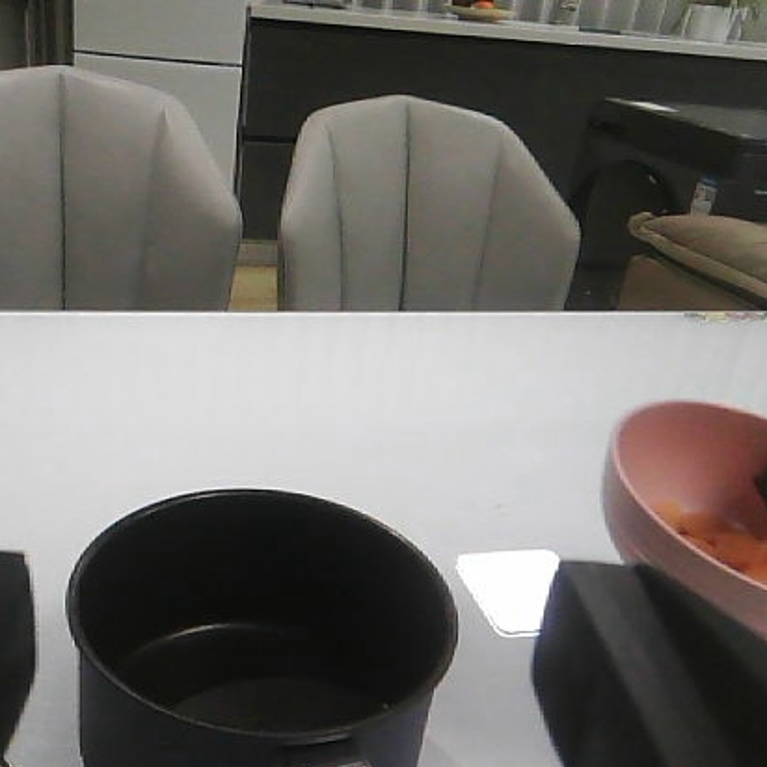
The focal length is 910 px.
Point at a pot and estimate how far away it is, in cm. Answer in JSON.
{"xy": [263, 633], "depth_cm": 50.0}
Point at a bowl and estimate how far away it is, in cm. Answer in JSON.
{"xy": [689, 455], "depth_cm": 44.1}
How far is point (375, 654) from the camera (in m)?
0.46
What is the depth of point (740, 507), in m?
0.43
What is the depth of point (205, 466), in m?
0.66
